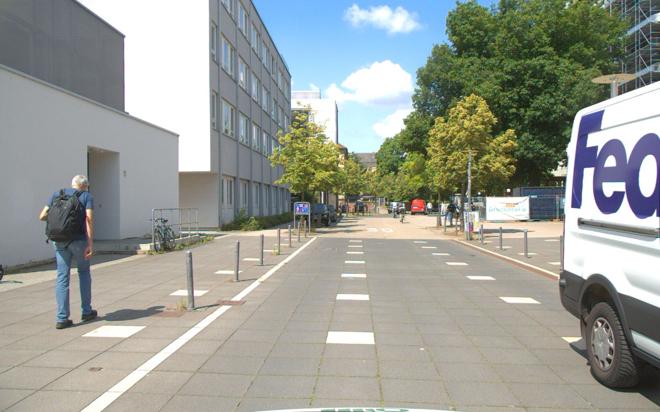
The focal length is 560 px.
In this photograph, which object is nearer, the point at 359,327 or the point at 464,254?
the point at 359,327

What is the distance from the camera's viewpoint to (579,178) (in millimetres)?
5592

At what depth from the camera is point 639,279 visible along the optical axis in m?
4.41

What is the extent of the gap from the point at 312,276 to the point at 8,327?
630 centimetres

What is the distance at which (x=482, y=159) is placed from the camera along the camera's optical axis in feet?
92.5

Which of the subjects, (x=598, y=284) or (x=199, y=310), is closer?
(x=598, y=284)

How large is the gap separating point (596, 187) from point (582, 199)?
29 centimetres

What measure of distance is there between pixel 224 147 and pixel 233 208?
4.74 m

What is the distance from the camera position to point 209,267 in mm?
13555

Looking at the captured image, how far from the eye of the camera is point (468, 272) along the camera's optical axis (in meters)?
13.3

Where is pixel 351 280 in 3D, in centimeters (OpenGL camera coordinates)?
(34, -155, -1159)

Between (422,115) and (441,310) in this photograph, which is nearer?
(441,310)

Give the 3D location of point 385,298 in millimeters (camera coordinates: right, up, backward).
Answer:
(845, -1547, -9424)

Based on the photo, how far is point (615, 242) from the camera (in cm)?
479

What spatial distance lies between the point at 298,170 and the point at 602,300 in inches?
942

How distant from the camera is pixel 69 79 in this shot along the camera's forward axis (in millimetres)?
18618

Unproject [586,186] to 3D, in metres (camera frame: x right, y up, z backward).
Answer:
(2.47, 0.15, -5.45)

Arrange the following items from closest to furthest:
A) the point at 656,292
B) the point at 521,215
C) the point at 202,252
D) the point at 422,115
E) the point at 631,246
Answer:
the point at 656,292 < the point at 631,246 < the point at 202,252 < the point at 521,215 < the point at 422,115

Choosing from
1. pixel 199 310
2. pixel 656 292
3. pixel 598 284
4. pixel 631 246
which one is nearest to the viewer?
pixel 656 292

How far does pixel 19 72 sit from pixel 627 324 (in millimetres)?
16579

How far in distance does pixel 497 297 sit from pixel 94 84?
16836 mm

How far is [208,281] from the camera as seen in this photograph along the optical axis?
36.5ft

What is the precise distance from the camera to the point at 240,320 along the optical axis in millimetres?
7477
